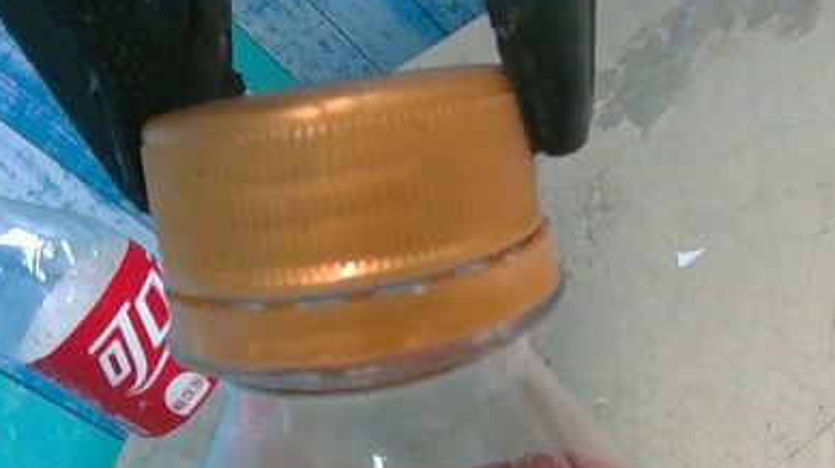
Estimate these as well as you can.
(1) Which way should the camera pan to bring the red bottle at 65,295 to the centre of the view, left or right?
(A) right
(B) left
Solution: B
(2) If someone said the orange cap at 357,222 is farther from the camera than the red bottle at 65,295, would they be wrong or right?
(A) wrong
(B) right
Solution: A
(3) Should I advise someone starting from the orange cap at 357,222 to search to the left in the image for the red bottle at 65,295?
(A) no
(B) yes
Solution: B
